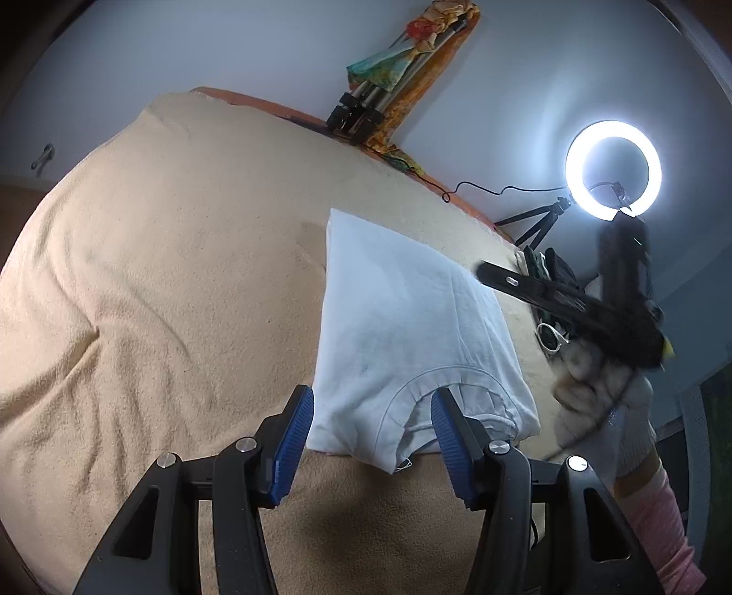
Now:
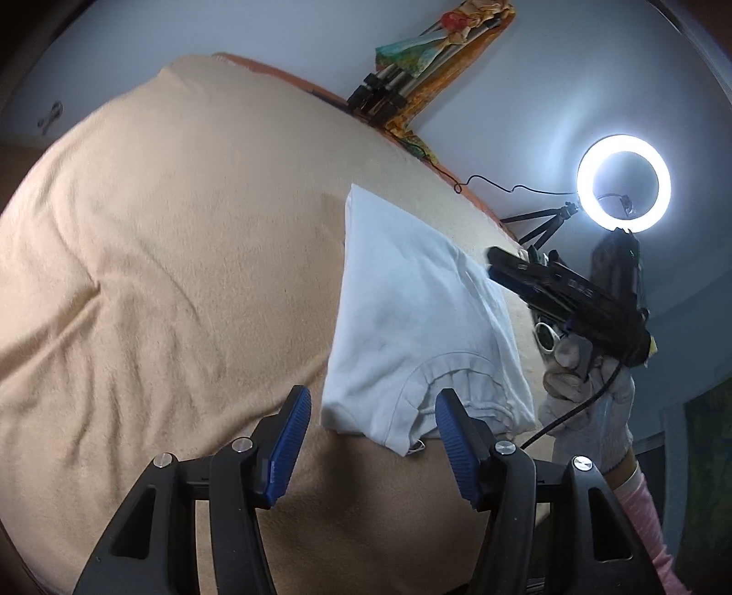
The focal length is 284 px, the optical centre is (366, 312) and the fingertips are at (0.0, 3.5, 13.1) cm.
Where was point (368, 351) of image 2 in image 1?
[350, 375]
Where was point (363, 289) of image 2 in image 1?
[343, 313]
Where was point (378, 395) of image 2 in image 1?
[362, 417]
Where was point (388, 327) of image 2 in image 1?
[371, 349]
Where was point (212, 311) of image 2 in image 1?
[201, 347]
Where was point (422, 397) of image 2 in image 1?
[408, 415]
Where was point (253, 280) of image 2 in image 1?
[237, 314]
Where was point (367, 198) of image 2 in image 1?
[347, 220]
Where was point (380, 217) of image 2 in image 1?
[361, 238]
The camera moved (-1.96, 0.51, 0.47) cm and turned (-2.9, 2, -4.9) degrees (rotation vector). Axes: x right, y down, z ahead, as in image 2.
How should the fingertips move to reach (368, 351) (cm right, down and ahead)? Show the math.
In image 1: (350, 375)
Lens distortion: small
Without the rotation = (350, 375) rotated by (2.9, -2, 4.9) degrees = (336, 358)
Shift in x = 336 - 368 = -32 px
Pixels from centre = 336 - 366 = -30 px
Depth = (focal length * move right - pixels from centre * move ahead) / shift = (284 * (-1.96) - (-30) * 0.47) / (-32) = (-556.64 - (-14.1)) / (-32) = -542.54 / (-32) = 17.0 cm
Right of the camera = (x - centre x) * depth / focal length = (368 - 366) * 17.0 / 284 = 0.1 cm
Down from the camera = (y - centre y) * depth / focal length = (351 - 312) * 17.0 / 284 = 2.3 cm
Offset = (right, down, depth) - fingertips = (0.1, 2.3, 17.0) - (0.0, 3.5, 13.1) = (0.1, -1.2, 3.9) cm
Between the fingers? no
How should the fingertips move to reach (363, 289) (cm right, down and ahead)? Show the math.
In image 1: (343, 313)
Lens distortion: small
Without the rotation = (343, 313) rotated by (2.9, -2, 4.9) degrees = (334, 296)
Shift in x = 334 - 363 = -29 px
Pixels from centre = 334 - 366 = -32 px
Depth = (focal length * move right - pixels from centre * move ahead) / shift = (284 * (-1.96) - (-32) * 0.47) / (-29) = (-556.64 - (-15.04)) / (-29) = -541.6 / (-29) = 18.7 cm
Right of the camera = (x - centre x) * depth / focal length = (363 - 366) * 18.7 / 284 = -0.2 cm
Down from the camera = (y - centre y) * depth / focal length = (289 - 312) * 18.7 / 284 = -1.5 cm
Offset = (right, down, depth) - fingertips = (-0.2, -1.5, 18.7) - (0.0, 3.5, 13.1) = (-0.2, -5.0, 5.6) cm
Between the fingers? no
